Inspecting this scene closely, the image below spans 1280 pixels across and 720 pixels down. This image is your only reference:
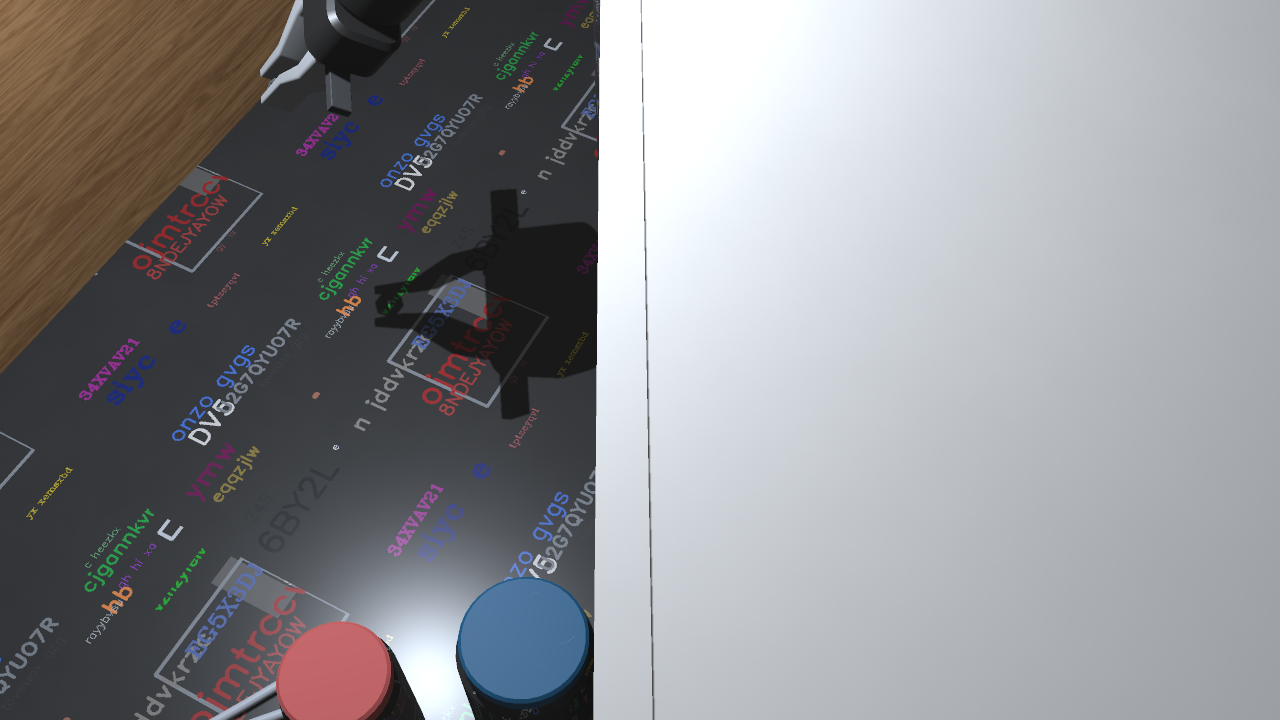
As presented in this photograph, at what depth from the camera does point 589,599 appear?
2.781ft

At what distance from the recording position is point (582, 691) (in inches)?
28.30

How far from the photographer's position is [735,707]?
0.322m

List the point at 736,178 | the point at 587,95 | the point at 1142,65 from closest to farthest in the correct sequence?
the point at 736,178 → the point at 1142,65 → the point at 587,95

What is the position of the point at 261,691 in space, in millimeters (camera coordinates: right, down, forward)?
(-252, 221, 803)

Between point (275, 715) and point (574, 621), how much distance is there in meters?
0.231

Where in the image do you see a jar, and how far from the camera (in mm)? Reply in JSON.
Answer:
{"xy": [527, 653], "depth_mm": 704}

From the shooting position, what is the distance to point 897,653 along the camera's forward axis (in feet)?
1.085

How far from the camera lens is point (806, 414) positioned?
1.219ft

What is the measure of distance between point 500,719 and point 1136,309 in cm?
46.2

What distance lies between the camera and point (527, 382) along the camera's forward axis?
94.4cm

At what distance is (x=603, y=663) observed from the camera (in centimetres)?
32.8

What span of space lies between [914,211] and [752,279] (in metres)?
0.065

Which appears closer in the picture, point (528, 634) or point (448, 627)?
point (528, 634)

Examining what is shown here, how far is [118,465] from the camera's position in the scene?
2.957 feet

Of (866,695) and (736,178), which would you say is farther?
(736,178)

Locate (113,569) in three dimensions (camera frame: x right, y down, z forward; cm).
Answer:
(-37.4, 14.9, 85.6)

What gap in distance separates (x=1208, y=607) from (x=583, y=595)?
21.91 inches
